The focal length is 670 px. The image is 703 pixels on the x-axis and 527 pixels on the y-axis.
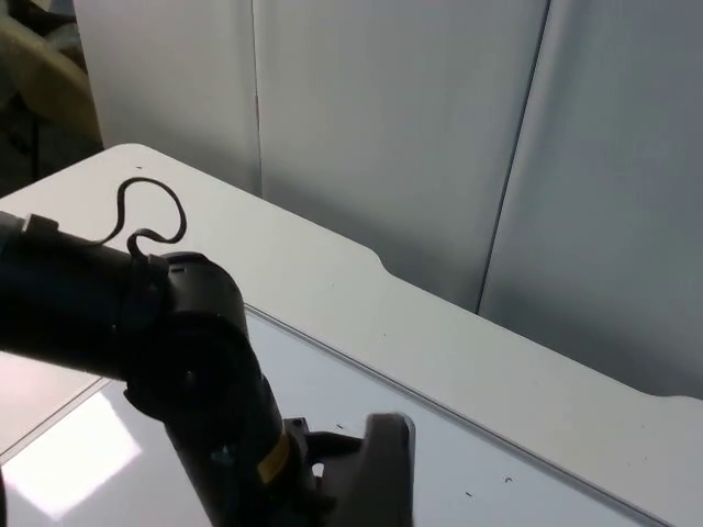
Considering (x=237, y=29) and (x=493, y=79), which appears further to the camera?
(x=237, y=29)

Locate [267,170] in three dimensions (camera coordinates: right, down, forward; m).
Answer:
(-0.125, -0.170, 1.012)

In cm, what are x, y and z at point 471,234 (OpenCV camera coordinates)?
(15.2, -6.1, 83.9)

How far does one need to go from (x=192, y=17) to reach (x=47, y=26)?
4.064 feet

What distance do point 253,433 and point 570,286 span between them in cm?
57.8

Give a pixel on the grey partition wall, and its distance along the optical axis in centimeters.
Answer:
(439, 132), 78.5 centimeters

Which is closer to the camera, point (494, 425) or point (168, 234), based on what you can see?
point (494, 425)

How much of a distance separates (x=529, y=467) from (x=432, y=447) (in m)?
0.094

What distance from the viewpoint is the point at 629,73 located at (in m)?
0.621

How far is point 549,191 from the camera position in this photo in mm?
739

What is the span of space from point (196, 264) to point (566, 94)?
0.490 meters

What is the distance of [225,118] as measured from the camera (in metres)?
1.003

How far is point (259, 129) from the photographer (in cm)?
96.9

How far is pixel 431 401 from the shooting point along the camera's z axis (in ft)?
2.313

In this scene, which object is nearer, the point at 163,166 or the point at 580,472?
the point at 580,472

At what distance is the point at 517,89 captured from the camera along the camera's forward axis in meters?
0.697

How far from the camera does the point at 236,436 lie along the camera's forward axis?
29.9cm

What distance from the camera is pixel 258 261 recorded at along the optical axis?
875 millimetres
